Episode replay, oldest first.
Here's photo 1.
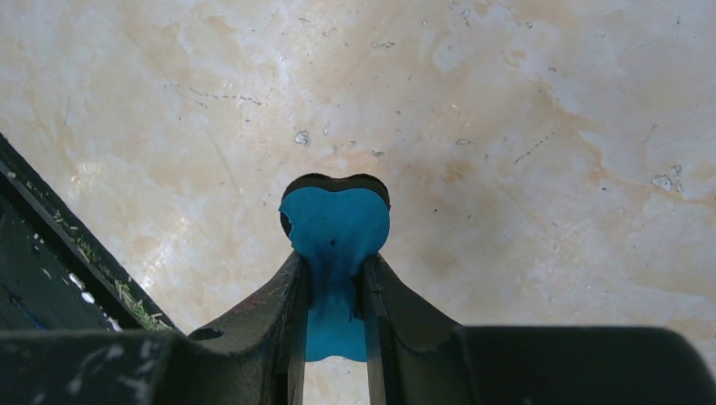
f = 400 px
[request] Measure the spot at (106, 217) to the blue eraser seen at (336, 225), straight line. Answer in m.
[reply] 0.22 m.
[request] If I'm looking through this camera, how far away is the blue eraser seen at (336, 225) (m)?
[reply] 0.13 m.
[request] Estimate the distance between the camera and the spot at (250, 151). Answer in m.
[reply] 0.23 m.
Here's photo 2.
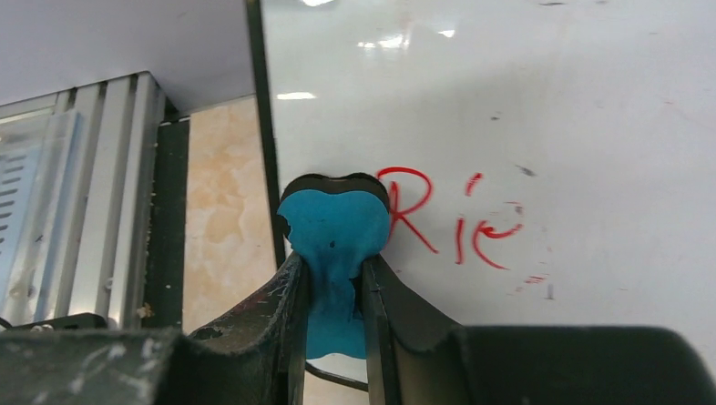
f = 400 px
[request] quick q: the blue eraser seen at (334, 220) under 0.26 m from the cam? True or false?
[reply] True.
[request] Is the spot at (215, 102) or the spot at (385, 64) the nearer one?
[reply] The spot at (385, 64).
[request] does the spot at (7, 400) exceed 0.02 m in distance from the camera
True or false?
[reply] True.
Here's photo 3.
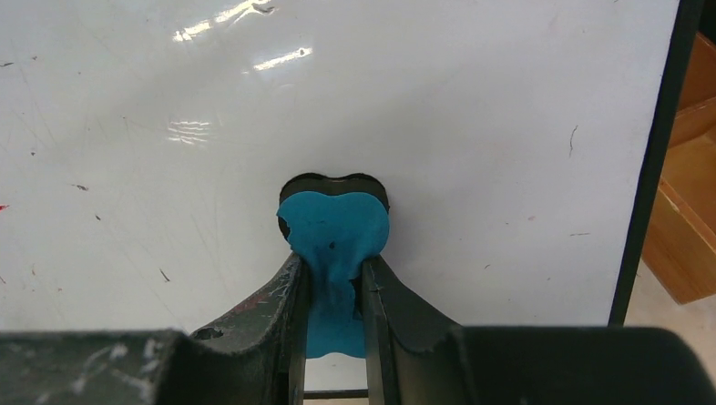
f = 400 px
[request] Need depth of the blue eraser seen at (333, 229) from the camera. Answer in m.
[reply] 0.12 m.
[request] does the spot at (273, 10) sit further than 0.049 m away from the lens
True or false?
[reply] True.
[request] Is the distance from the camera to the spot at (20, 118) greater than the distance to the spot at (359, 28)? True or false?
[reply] True.
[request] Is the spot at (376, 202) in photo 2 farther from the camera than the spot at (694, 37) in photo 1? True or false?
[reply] False.
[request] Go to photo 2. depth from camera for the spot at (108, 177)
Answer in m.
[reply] 0.31 m.
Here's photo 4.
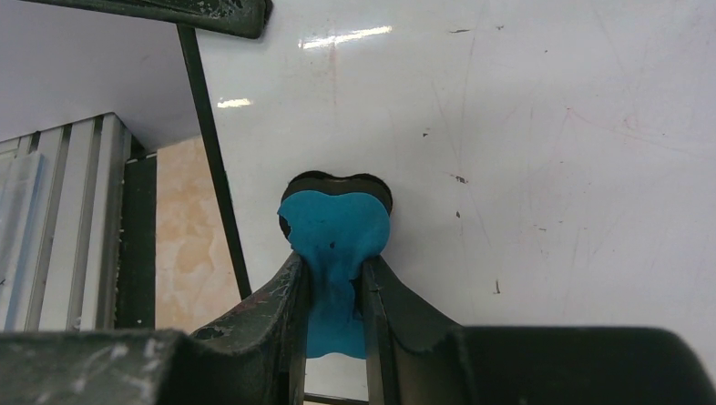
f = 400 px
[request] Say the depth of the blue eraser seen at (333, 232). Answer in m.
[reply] 0.12 m.
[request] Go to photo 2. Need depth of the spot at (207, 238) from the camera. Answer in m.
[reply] 0.27 m.
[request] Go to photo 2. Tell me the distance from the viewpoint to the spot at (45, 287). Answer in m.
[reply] 0.27 m.
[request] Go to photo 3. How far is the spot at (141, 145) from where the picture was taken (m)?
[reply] 0.13 m.
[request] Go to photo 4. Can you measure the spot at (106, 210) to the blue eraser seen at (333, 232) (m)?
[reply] 0.27 m.
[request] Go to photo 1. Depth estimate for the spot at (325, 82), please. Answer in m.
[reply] 0.21 m.
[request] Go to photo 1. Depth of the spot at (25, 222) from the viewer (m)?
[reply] 0.30 m.
